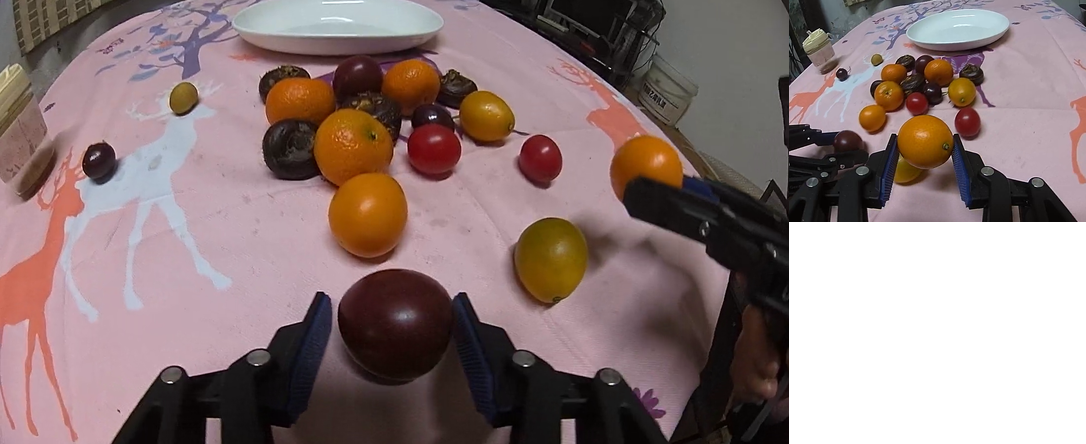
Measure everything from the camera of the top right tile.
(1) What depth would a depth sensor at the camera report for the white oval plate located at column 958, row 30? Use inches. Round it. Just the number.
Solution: 17
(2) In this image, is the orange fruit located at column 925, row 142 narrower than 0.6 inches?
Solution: No.
